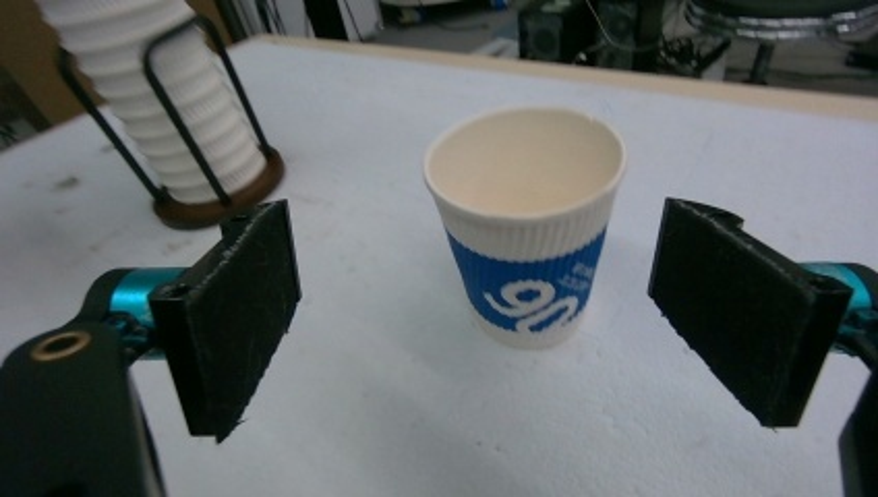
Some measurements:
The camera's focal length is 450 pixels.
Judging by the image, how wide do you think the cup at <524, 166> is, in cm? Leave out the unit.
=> 6.5
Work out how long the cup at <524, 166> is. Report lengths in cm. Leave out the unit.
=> 10.1
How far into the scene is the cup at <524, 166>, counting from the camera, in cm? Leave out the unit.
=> 20.6
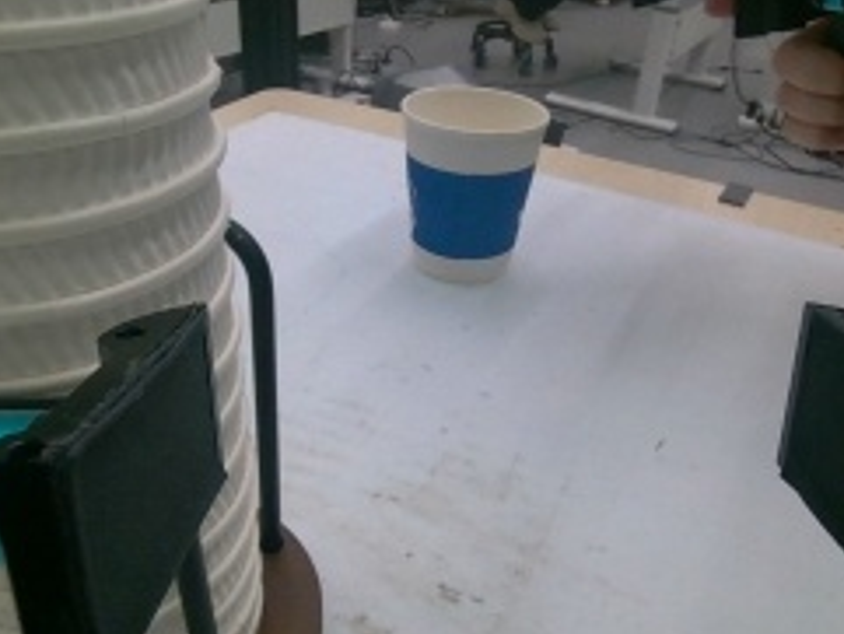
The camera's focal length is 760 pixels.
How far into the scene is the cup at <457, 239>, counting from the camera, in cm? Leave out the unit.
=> 41.7
